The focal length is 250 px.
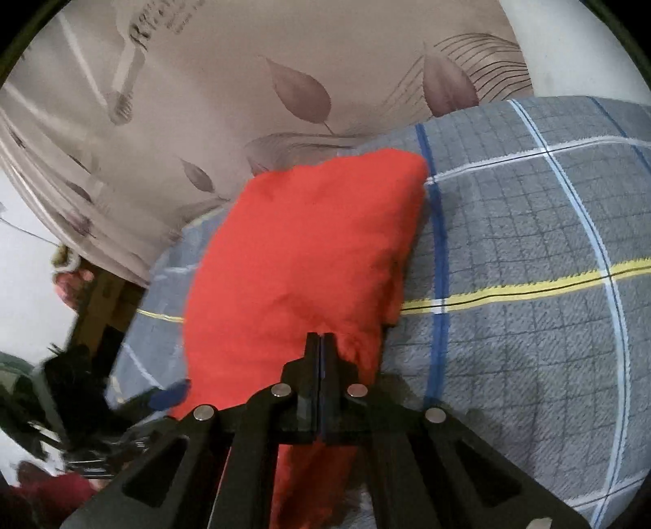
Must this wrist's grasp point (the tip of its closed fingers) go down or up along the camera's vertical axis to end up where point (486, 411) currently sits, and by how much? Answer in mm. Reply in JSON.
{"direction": "down", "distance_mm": 21}

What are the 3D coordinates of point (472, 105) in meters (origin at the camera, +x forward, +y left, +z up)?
(0.197, -0.165, 0.193)

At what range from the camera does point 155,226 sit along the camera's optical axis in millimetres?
592

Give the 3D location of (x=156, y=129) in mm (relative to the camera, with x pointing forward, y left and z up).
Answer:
(324, 311, 270)

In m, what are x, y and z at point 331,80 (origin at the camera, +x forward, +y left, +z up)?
(0.223, -0.007, 0.224)

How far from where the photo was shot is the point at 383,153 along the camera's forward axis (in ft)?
0.589

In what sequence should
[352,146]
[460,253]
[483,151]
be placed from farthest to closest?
[352,146] → [483,151] → [460,253]

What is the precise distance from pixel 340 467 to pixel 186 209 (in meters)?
0.609

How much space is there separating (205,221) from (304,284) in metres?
0.431

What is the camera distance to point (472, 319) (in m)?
0.111

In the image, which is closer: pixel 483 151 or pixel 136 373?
pixel 483 151

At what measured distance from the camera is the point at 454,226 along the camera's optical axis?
147 mm

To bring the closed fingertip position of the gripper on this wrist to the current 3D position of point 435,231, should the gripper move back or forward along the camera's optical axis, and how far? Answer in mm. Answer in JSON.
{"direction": "forward", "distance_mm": 25}

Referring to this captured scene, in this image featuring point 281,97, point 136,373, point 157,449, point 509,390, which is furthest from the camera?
point 136,373

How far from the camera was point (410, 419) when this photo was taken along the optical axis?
0.065 metres

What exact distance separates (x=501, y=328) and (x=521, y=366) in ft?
0.075

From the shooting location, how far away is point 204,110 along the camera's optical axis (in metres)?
0.282

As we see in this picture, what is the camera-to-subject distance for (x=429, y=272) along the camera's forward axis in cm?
14.2

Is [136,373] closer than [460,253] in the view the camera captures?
No

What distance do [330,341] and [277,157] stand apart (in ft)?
1.101

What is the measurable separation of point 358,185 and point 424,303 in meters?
0.093

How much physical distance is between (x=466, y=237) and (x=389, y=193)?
56 millimetres

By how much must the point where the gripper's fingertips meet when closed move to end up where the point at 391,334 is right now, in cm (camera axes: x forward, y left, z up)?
(0.6, -3.6, 0.4)

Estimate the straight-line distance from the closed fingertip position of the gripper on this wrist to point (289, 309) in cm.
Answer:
3.7

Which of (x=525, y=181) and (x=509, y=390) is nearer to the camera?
(x=509, y=390)

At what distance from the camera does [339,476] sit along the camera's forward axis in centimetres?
9.9

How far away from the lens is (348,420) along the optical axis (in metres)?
0.071
